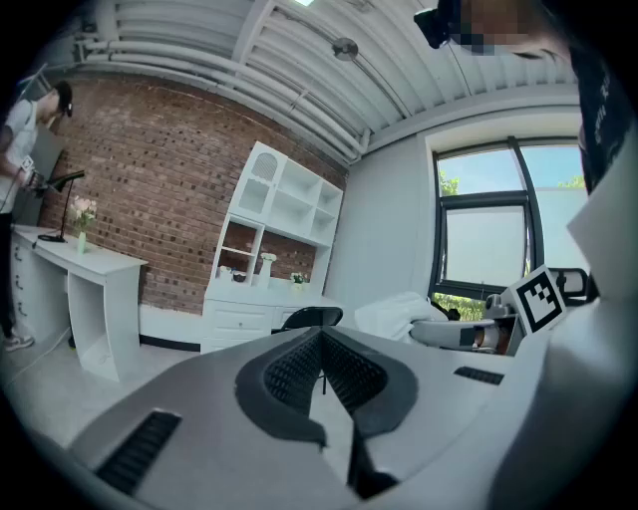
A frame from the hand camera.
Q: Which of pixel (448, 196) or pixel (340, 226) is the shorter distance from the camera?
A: Pixel (448, 196)
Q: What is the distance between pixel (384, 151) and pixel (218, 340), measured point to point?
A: 2.41 metres
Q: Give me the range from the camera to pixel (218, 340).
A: 0.66 metres
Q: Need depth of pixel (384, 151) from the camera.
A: 1.59 metres
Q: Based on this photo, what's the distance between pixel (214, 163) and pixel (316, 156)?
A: 1.20 metres
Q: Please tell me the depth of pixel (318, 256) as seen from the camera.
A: 1.66 metres
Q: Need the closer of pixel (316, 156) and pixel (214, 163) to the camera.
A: Pixel (214, 163)
